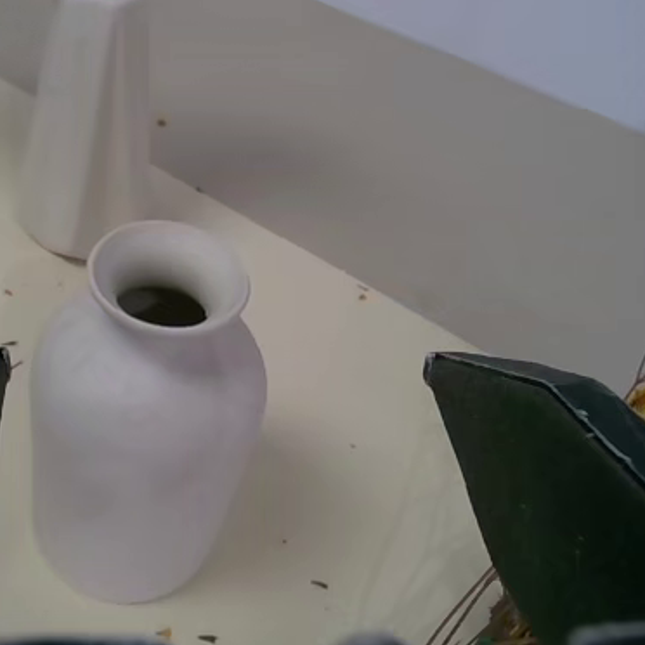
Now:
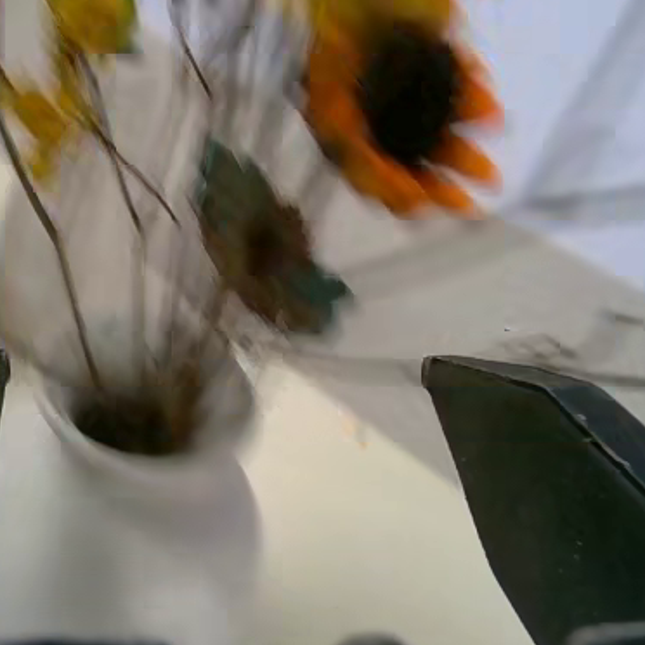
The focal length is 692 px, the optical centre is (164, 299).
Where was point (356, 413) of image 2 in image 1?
[360, 278]
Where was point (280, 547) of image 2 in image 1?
[299, 394]
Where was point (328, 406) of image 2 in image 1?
[335, 275]
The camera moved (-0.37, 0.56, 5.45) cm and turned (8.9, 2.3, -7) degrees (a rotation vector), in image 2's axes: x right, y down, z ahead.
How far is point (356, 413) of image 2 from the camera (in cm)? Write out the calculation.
Match in image 1: (360, 278)
Lens distortion: small
Without the rotation = (360, 278) rotated by (-8.9, -2.3, 7) degrees = (327, 408)
Parallax in x = 327 − 356 = -29 px
Pixels from centre = 327 − 164 = 163 px
Depth = (focal length × move right − pixels from centre × move ahead) ÷ parallax = (692 × (-0.37) − 163 × 5.45) ÷ (-29) = (-256.04 − 888.35) ÷ (-29) = -1144.39 ÷ (-29) = 39.5 cm
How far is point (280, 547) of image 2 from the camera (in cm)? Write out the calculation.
Match in image 1: (299, 394)
Lens distortion: small
Without the rotation = (299, 394) rotated by (-8.9, -2.3, 7) degrees = (255, 520)
Parallax in y = 520 − 547 = -27 px
Pixels from centre = 520 − 299 = 221 px
Depth = (focal length × move down − pixels from centre × move ahead) ÷ parallax = (692 × 0.56 − 221 × 5.45) ÷ (-27) = (387.52 − 1204.45) ÷ (-27) = -816.93 ÷ (-27) = 30.3 cm
